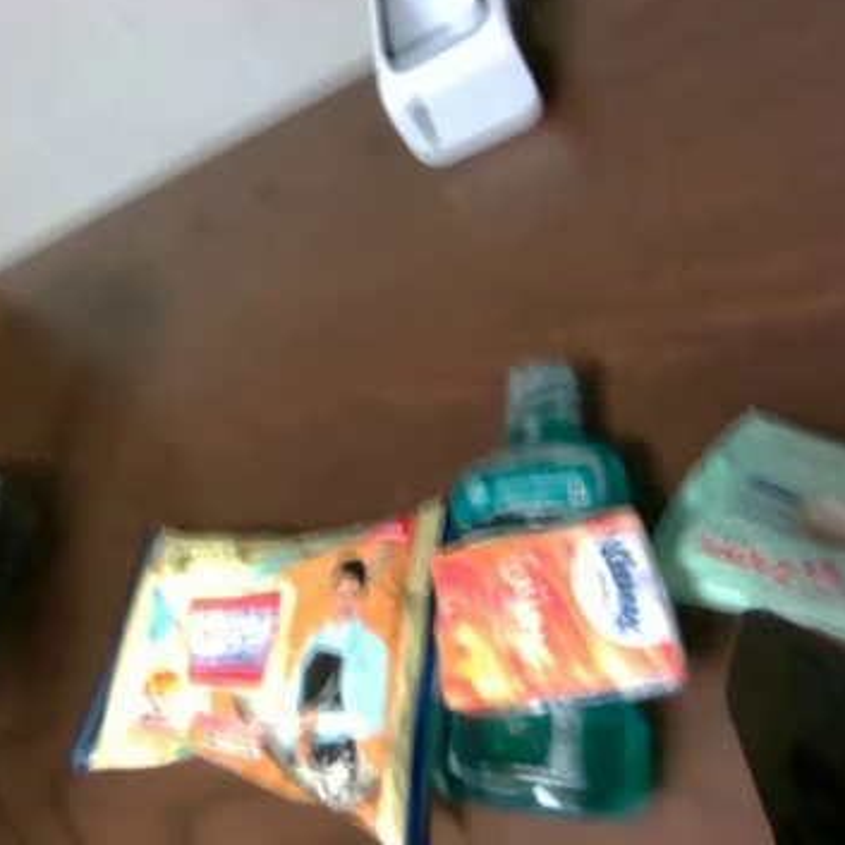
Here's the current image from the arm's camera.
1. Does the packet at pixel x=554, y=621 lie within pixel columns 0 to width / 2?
No
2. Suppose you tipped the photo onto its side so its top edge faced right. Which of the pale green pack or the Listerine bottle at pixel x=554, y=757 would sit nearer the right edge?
The pale green pack
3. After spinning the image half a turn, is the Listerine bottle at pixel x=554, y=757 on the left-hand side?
Yes
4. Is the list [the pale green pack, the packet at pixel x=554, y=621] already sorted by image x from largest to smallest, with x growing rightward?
Yes
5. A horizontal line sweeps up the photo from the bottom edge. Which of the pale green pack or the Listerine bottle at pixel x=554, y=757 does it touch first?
The Listerine bottle
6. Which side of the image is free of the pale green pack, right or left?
Left
